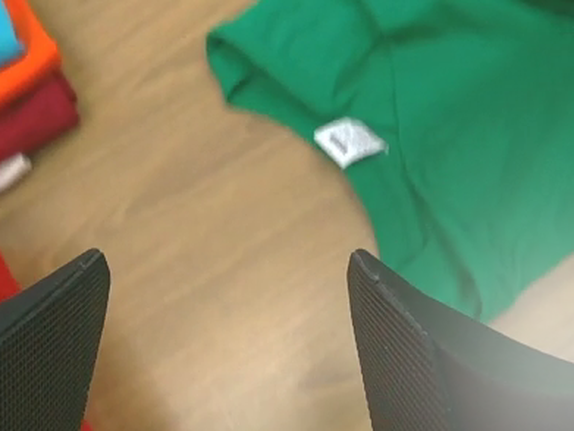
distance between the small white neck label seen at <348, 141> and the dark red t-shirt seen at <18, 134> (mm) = 209
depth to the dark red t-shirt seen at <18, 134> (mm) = 355
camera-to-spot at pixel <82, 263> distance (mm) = 131
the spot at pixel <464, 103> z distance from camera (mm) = 331
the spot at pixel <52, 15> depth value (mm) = 411
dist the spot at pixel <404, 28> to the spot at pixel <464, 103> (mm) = 57
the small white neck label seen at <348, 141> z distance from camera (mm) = 327
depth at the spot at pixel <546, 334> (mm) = 300
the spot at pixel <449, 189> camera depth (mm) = 320
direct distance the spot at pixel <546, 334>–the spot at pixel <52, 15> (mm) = 387
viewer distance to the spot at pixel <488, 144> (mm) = 323
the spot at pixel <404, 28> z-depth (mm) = 339
